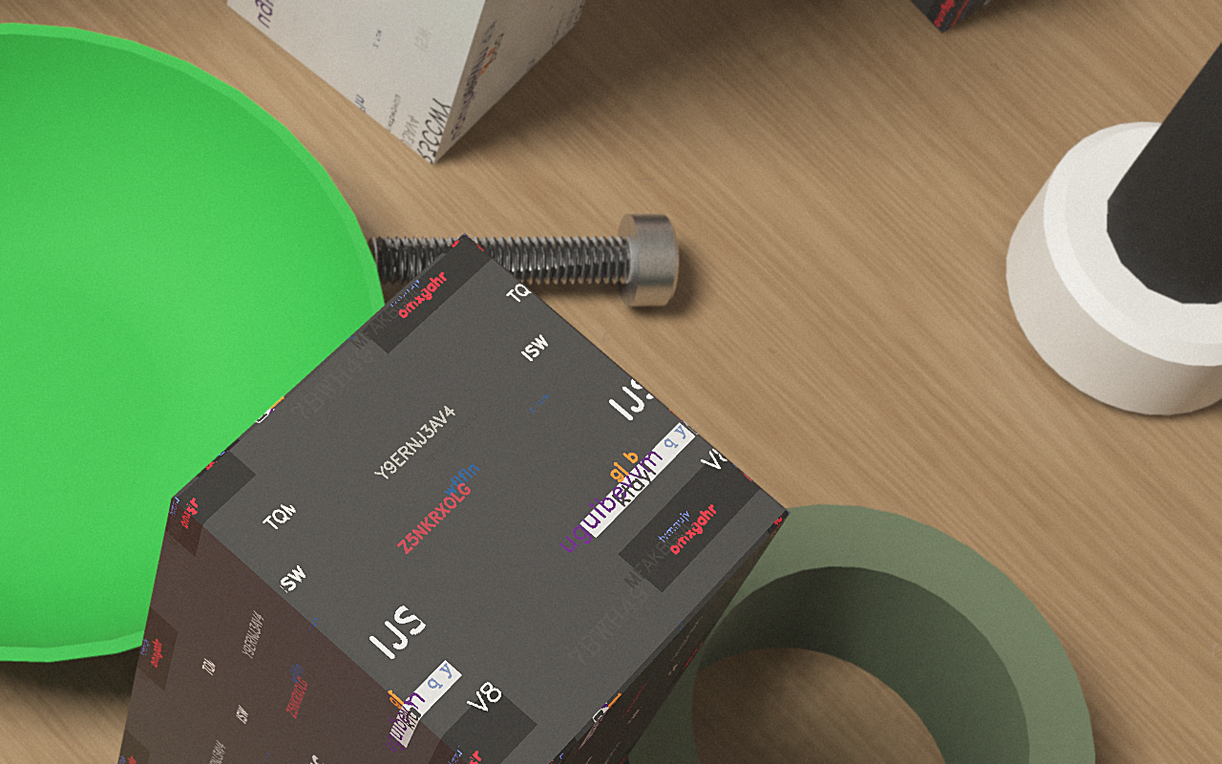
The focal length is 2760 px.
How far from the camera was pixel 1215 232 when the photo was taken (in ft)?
2.15

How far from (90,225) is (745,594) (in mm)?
181

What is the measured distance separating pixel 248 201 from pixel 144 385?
49 millimetres

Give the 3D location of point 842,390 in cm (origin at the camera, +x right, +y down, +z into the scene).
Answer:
(5.8, 0.2, 68.9)

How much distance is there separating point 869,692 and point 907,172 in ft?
0.49

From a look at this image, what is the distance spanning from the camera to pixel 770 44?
2.408 ft

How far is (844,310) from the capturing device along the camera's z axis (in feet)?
2.30

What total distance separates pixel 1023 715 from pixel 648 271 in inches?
5.67

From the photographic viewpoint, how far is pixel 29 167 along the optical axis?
0.65 metres

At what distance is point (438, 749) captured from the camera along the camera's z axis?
1.369 ft

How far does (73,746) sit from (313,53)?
0.620ft

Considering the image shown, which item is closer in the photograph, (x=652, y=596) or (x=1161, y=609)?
(x=652, y=596)

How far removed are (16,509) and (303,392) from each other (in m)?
0.21

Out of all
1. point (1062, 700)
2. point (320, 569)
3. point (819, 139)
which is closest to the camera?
point (320, 569)

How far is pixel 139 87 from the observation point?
2.111 ft

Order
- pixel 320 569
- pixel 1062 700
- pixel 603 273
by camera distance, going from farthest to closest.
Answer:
pixel 603 273, pixel 1062 700, pixel 320 569

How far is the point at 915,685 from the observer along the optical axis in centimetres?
64.5

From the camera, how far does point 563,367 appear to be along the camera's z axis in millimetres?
448

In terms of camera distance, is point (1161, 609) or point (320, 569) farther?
point (1161, 609)

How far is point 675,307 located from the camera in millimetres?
689

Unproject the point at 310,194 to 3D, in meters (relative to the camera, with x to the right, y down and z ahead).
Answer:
(-0.069, -0.043, 0.636)

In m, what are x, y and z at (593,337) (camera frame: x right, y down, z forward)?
(-0.004, -0.011, 0.680)

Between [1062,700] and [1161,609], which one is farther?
[1161,609]
